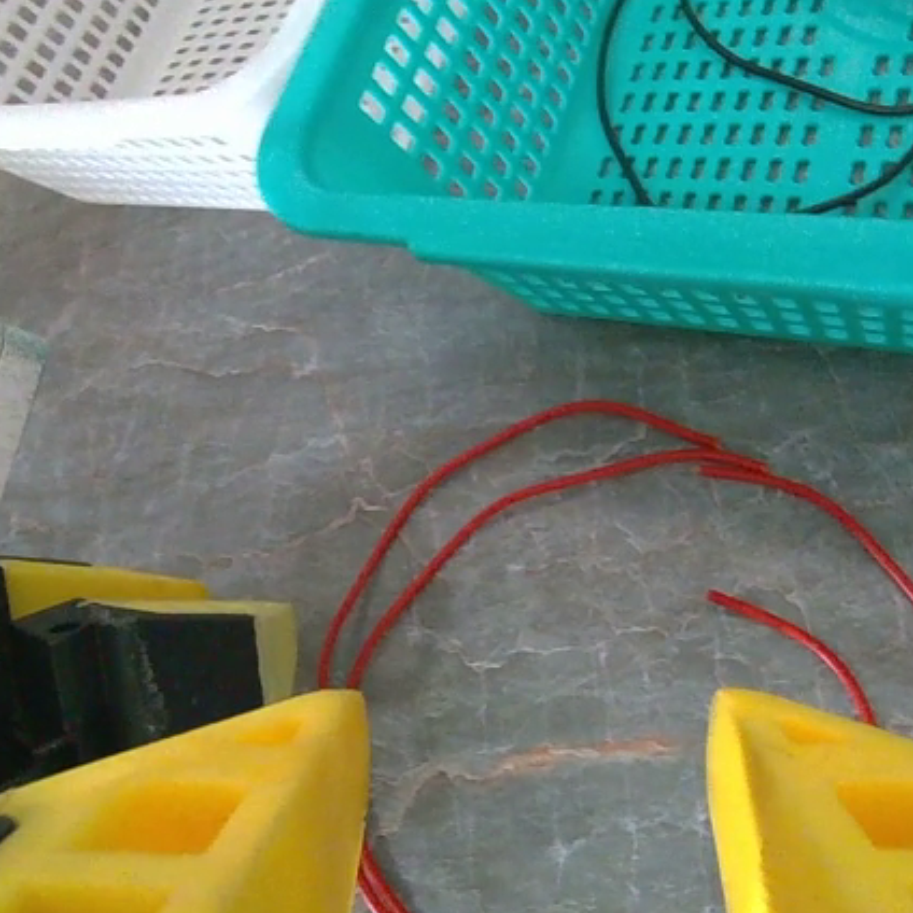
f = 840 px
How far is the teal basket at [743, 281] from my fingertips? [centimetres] around 10 centimetres
